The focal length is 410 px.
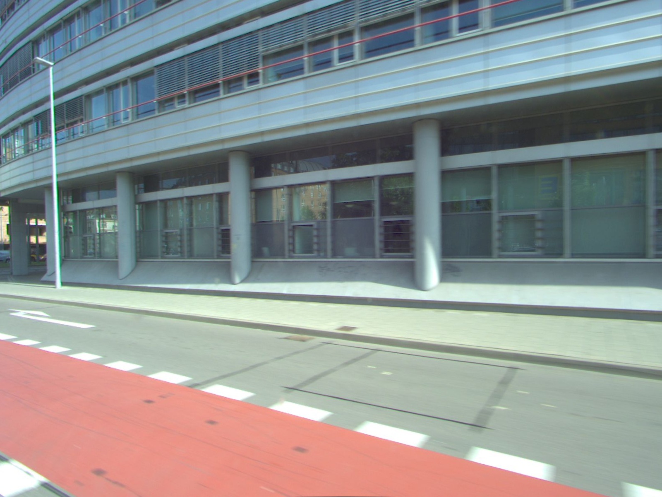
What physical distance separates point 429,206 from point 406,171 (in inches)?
53.8

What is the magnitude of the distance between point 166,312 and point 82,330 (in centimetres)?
211

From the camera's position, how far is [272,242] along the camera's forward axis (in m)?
13.0

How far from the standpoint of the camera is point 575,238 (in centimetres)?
891

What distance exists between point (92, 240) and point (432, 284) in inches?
719

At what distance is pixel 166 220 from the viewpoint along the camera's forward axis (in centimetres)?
1587

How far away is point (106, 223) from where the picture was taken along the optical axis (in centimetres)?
2140

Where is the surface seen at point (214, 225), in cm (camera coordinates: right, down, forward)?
(-403, -76, 1421)

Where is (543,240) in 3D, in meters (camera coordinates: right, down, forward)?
(4.85, -0.17, 9.16)

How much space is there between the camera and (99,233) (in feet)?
59.5

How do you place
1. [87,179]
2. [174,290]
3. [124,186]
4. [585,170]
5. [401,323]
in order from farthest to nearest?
[87,179], [124,186], [174,290], [585,170], [401,323]

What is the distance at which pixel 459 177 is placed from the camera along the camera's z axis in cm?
1029

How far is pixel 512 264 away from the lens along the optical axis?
925cm

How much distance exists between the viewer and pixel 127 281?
1544 cm

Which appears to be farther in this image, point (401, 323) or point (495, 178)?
point (495, 178)

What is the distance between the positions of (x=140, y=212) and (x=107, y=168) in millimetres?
1920

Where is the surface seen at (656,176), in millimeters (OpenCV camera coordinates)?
(6812, -1454, 8354)

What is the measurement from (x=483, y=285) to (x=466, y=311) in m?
0.76

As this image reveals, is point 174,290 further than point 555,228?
Yes

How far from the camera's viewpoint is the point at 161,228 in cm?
1564

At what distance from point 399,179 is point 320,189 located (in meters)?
3.07

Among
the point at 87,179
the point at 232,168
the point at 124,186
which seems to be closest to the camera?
the point at 232,168
